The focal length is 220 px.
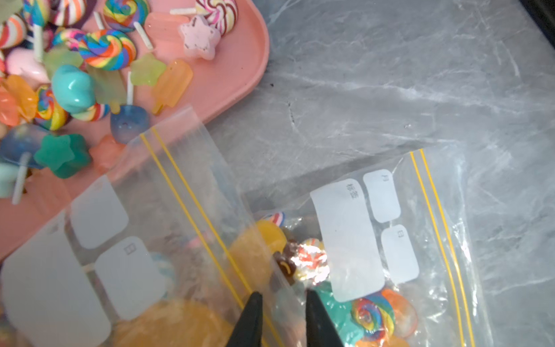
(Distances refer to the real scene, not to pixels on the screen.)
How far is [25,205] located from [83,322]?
88mm

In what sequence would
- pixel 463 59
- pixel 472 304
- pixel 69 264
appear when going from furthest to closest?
1. pixel 463 59
2. pixel 472 304
3. pixel 69 264

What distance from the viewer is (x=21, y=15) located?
128 millimetres

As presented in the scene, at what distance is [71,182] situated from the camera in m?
0.131

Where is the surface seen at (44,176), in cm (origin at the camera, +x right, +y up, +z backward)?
(-13.0, -0.2, -13.1)

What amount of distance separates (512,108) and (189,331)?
228mm

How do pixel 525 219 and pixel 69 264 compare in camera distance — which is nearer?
pixel 69 264

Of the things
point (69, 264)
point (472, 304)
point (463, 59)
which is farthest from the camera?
point (463, 59)

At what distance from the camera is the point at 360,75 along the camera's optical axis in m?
0.148

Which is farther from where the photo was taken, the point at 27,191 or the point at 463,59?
the point at 463,59

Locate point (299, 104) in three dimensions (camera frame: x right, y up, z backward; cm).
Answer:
(1.4, 4.2, -14.5)

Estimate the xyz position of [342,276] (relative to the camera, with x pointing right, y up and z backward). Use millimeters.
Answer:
(32, -47, -108)

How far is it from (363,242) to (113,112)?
150 mm

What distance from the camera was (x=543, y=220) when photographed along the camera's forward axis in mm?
139

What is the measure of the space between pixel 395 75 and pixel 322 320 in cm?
14.6

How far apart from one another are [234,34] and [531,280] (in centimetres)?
23.7

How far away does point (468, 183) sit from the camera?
0.459ft

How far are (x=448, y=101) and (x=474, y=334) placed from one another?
136 millimetres

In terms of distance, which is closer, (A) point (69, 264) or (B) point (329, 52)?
(A) point (69, 264)

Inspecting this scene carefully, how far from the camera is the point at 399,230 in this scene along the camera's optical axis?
0.117 m

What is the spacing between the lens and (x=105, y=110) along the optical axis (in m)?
0.135

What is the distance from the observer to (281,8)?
152 mm

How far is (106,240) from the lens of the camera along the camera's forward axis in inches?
3.66
